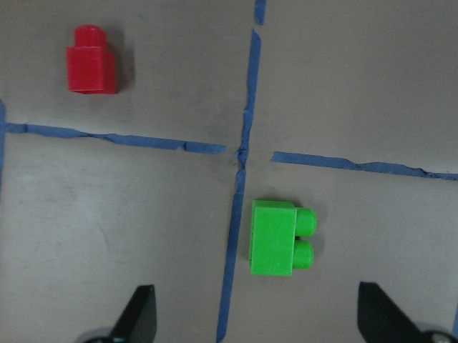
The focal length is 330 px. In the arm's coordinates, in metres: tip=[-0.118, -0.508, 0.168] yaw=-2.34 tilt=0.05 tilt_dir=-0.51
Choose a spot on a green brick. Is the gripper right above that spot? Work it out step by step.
Green brick: at (277, 253)
Going straight down, the gripper lands at: (245, 219)
Gap right in the image ≈ 0.027 m
Gap up in the image ≈ -0.024 m
Image right, in the arm's axes = (cos(yaw), sin(yaw)) = (cos(-2.34), sin(-2.34)) = (-0.696, -0.718)
Image up, in the arm's axes = (-sin(yaw), cos(yaw)) = (0.718, -0.696)
Move = gap right * image right + gap up * image up = 0.027 * (-0.696, -0.718) + (-0.024) * (0.718, -0.696) = (-0.036, -0.003) m
New position = tip + move = (-0.118, -0.508) + (-0.036, -0.003) = (-0.154, -0.511) m
Distance to move = sqrt((-0.036)^2 + (-0.003)^2) = 0.036 m
Lined up (within 0.02 m)? 0.036 >= 0.02, so no
